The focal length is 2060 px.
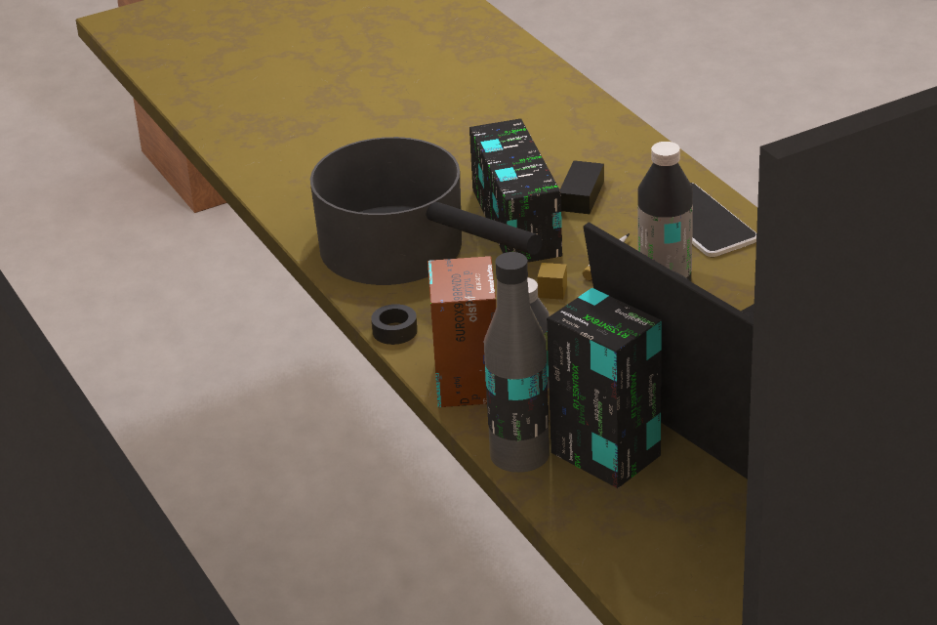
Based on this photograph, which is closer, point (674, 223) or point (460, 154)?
point (674, 223)

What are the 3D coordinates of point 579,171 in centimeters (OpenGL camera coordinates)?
(13.2, 16.8, -245.2)

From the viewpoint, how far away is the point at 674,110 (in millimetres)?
4425

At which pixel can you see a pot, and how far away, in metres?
(390, 189), 2.437 metres

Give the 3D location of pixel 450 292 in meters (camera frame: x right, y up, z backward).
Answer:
(-0.018, 0.020, -2.067)

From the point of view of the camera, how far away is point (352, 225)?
2279 millimetres

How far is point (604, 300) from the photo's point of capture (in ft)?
6.502

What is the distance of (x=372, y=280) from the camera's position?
91.24 inches

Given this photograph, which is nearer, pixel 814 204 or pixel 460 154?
pixel 814 204

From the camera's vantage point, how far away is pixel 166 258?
404.5cm

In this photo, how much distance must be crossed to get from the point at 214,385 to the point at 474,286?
5.554 feet

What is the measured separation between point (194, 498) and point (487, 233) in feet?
4.533

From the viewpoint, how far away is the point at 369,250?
2.293 m

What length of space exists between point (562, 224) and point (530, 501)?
19.65 inches

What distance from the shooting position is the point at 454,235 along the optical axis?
2338 millimetres

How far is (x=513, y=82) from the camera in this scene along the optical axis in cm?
269.2

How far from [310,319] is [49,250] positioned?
605 mm

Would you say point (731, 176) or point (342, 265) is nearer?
point (342, 265)
